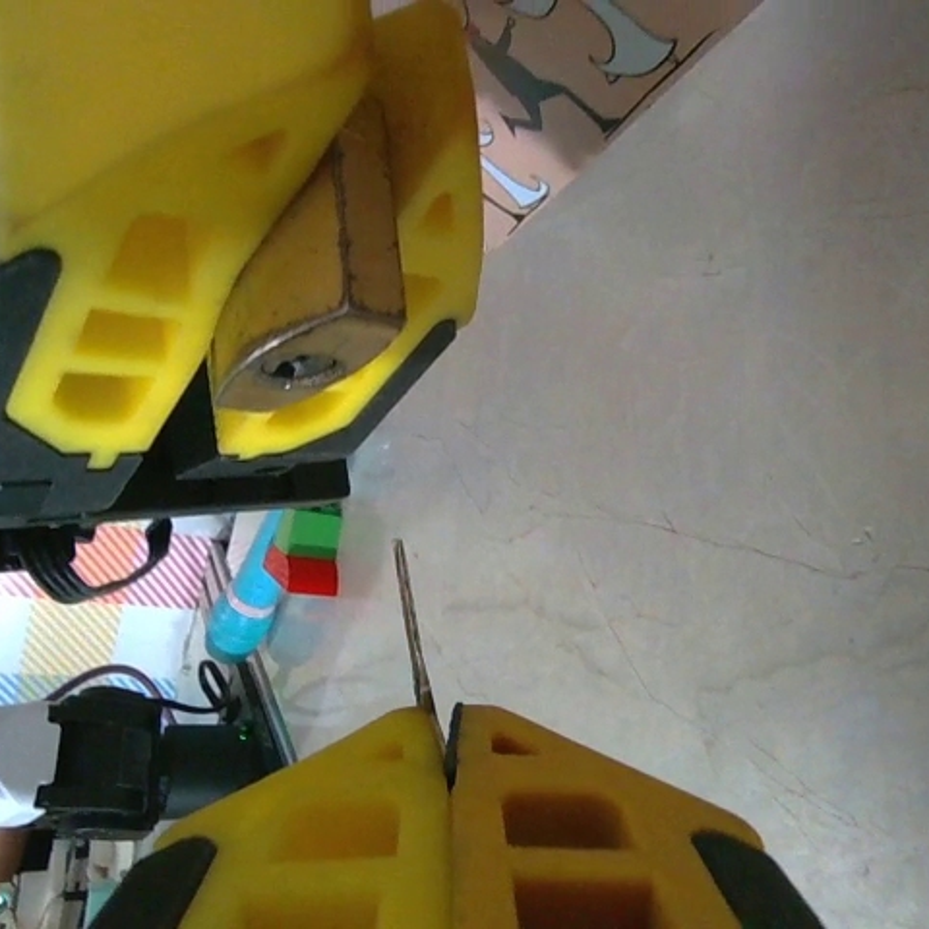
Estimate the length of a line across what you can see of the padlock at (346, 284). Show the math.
Real size ≈ 1.7 cm
Opposite edges: (269, 232), (404, 324)
Size in the image = √((404 − 269)² + (324 − 232)²) = 163 px
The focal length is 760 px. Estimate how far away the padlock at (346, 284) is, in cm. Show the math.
Distance from the camera = focal length × real size / size in the image = 760 × 1.7 / 163 = 7.9 cm
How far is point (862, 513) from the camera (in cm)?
17.9
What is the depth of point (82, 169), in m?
0.065
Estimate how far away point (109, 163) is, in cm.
6.5
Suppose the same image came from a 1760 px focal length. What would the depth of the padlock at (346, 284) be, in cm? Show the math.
Distance from the camera = focal length × real size / size in the image = 1760 × 1.7 / 163 = 18.4 cm
